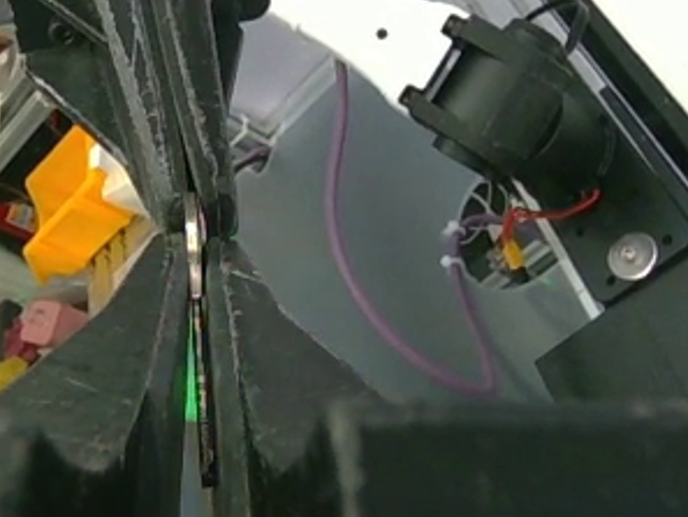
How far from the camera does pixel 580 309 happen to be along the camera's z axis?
1.910 feet

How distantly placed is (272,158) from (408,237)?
21.2cm

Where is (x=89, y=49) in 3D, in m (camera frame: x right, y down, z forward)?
(-0.054, -0.044, 0.185)

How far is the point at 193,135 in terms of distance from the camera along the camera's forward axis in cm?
14.3

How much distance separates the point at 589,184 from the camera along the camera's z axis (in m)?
0.585

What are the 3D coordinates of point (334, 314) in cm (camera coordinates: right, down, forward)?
(-0.9, 4.2, 73.4)

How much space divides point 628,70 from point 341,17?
0.689ft

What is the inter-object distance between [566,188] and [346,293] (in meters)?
0.215

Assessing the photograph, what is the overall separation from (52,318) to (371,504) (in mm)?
2651

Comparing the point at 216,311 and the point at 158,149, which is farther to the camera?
the point at 158,149

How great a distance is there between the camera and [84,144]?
3.279 feet

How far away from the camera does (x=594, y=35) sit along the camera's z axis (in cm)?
65.0

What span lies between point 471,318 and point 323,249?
179 millimetres

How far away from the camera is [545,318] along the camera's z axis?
23.56 inches

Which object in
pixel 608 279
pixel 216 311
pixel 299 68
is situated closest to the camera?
pixel 216 311

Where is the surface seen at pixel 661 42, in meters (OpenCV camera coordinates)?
(0.204, -0.140, 0.607)

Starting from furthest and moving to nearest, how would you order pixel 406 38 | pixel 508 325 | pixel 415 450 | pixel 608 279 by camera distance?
1. pixel 508 325
2. pixel 608 279
3. pixel 406 38
4. pixel 415 450

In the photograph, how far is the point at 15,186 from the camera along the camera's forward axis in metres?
1.476

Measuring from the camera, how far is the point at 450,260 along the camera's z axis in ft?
2.168

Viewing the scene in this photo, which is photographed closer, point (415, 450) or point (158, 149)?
point (415, 450)

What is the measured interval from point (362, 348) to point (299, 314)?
82 mm

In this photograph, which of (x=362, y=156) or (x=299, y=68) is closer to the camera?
(x=362, y=156)

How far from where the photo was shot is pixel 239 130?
0.867m
